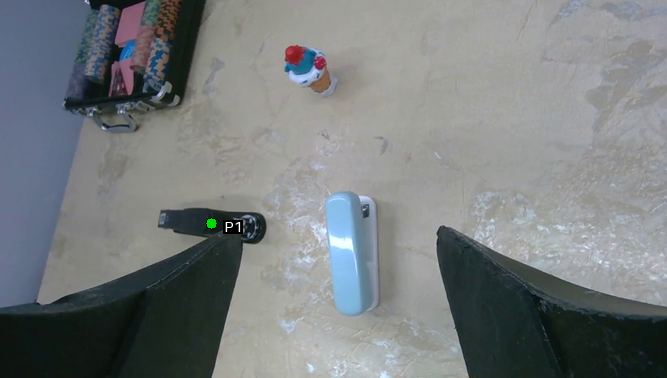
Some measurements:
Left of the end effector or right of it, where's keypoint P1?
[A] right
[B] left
[B] left

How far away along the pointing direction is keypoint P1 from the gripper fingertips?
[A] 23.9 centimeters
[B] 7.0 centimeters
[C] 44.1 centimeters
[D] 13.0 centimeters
[D] 13.0 centimeters

